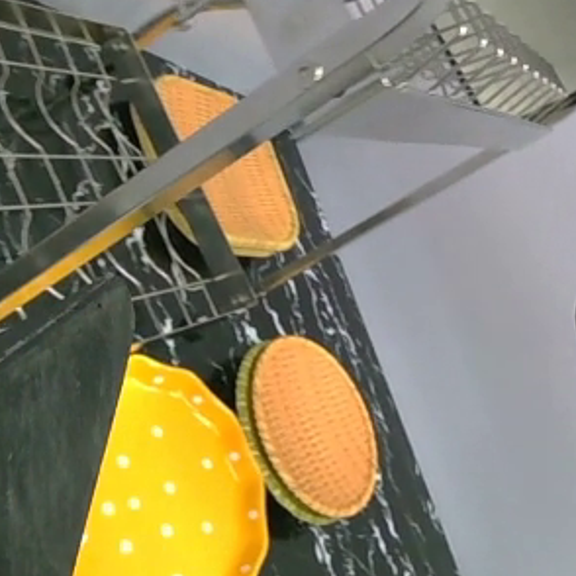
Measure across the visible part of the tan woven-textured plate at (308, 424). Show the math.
Physical size ~ 17.5 cm
Edges: (272, 342), (348, 516)
Size in the image = sqrt((348 - 272)**2 + (516 - 342)**2) = 190 px
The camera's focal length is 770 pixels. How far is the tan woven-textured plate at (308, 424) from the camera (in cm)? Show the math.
Distance from the camera = focal length * physical size / size in the image = 770 * 17.5 / 190 = 70.9 cm
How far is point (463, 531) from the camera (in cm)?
92.5
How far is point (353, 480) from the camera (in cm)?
74.1
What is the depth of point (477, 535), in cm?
91.7
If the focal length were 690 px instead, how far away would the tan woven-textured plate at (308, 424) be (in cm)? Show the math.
Distance from the camera = focal length * physical size / size in the image = 690 * 17.5 / 190 = 63.6 cm
